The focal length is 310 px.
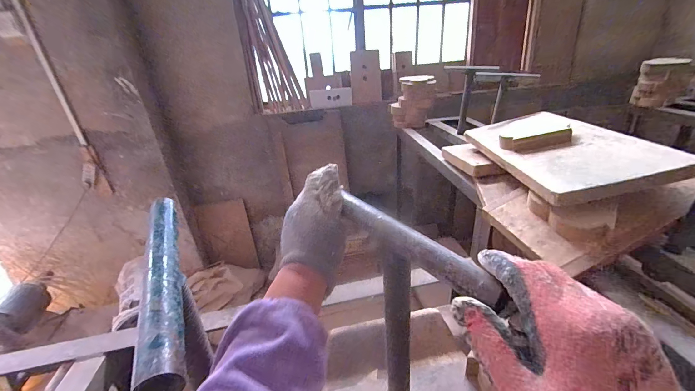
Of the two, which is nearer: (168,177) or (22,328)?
(22,328)

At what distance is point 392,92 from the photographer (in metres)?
1.738

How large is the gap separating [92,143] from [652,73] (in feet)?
8.703

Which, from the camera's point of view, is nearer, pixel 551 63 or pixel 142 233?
pixel 142 233

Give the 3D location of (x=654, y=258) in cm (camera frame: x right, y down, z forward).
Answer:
(59.2, 12.2, 59.0)

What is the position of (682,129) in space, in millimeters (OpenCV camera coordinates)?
(1724, -337, 1572)

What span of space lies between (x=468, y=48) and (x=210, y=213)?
1.786 m

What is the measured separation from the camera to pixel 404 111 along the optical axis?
147.3 cm

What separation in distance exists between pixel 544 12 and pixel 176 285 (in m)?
2.337

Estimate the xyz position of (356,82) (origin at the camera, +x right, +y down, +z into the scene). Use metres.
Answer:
(0.050, -0.643, 1.734)

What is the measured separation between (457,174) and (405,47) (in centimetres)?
105.8

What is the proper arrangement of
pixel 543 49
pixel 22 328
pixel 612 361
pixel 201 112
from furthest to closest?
pixel 543 49 > pixel 201 112 > pixel 22 328 > pixel 612 361

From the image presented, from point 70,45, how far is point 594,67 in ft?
9.000

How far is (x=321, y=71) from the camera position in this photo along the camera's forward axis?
5.662ft

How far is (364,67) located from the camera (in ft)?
5.662

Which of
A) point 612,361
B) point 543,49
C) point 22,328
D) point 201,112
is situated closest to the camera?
point 612,361

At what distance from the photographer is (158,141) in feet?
5.167

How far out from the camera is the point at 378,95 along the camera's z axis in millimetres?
1739

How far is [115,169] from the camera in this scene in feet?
5.131

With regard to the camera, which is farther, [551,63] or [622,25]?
[551,63]

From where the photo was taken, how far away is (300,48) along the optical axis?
5.477 ft

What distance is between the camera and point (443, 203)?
76.79 inches

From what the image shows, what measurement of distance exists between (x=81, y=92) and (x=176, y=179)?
55.5cm
